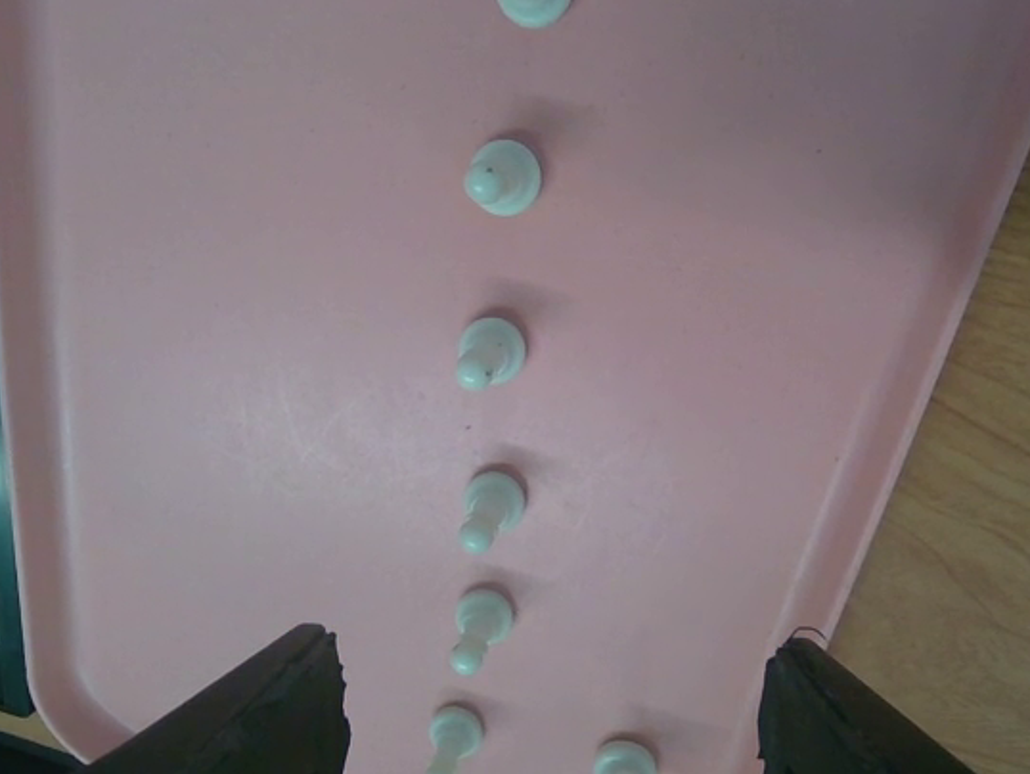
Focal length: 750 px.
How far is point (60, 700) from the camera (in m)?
0.238
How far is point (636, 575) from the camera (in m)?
0.195
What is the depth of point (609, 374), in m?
0.177
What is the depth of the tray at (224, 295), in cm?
18.6
